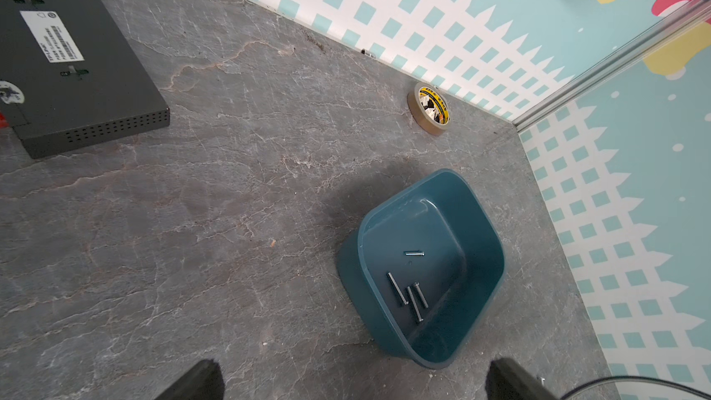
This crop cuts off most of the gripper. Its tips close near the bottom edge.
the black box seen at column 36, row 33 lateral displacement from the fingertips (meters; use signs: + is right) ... -0.241
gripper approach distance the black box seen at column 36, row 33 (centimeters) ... 18.9
